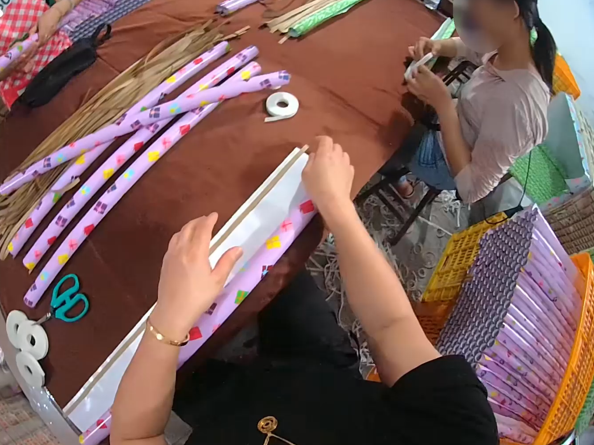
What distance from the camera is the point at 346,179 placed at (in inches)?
16.37

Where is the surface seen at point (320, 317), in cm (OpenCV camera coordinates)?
(5.4, 19.8, 54.2)

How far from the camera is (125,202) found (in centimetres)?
40.3

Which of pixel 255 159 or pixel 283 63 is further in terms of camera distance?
pixel 283 63

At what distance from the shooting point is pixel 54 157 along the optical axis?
357mm

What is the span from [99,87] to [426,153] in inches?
37.35

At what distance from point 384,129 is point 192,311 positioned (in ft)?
1.623

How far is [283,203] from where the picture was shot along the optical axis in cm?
44.6

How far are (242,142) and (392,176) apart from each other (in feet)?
2.884

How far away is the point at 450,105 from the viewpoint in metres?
0.504

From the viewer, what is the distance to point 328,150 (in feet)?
1.352

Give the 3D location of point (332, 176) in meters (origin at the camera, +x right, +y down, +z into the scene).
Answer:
(0.053, -0.068, 0.400)

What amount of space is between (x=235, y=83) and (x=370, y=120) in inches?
11.16

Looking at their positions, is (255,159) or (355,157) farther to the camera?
(355,157)

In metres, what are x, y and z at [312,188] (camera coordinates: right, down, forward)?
(0.024, -0.051, 0.413)

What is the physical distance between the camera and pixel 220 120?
0.495m

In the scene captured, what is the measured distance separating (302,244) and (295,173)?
0.122 metres

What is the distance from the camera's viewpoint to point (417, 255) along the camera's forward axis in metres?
1.298

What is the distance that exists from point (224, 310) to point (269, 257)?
0.329ft

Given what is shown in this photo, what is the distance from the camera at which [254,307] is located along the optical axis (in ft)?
1.315
